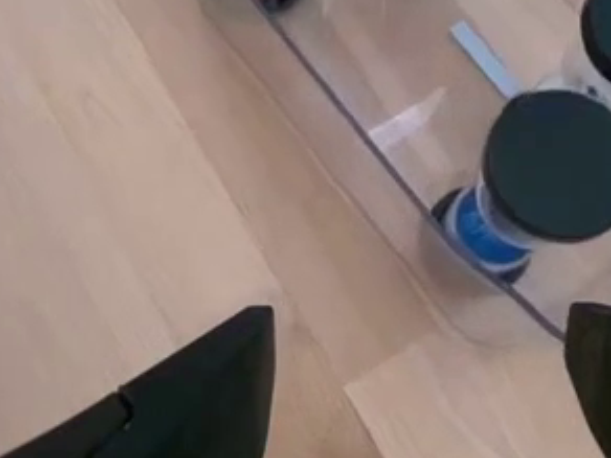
Along the camera's viewing axis, the black-capped cylinders at column 561, row 164 are 19 cm out.
Seen from the camera, the spot at pixel column 124, row 42 lies at a depth of 31 cm.
The distance between the lens and the spot at pixel column 492, row 358 is 28 cm.
Measured from the camera, the spot at pixel column 93, row 187 is 29 cm away.
The photo places the spot at pixel column 199, row 162 at a depth of 30 cm.
Measured from the camera, the spot at pixel column 49, row 352 is 28 cm away.
Along the camera's viewing axis, the spot at pixel column 109, row 67 is 31 cm out.
